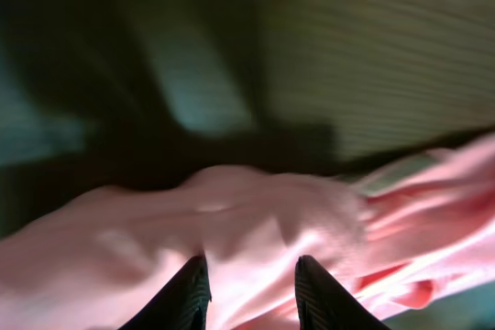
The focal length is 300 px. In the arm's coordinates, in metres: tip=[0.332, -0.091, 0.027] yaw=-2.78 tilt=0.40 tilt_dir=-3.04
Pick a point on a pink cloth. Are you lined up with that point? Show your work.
Pink cloth: pixel (418, 242)
Going straight down, the gripper lands at: (231, 232)
Offset right in the picture ≈ 0.109 m
Offset up in the picture ≈ -0.045 m
Picture right, in the arm's axes = (cos(yaw), sin(yaw)) = (cos(-2.78), sin(-2.78)) = (-0.935, -0.354)
Picture up, in the arm's axes = (-sin(yaw), cos(yaw)) = (0.354, -0.935)
Move = offset right × picture right + offset up × picture up = 0.109 × (-0.935, -0.354) + (-0.045) × (0.354, -0.935) = (-0.118, 0.003) m
New position = tip + move = (0.332, -0.091) + (-0.118, 0.003) = (0.214, -0.088) m
Distance to move = √((-0.118)² + 0.003²) = 0.118 m
Lined up (within 0.02 m)? 0.118 ≥ 0.02, so no
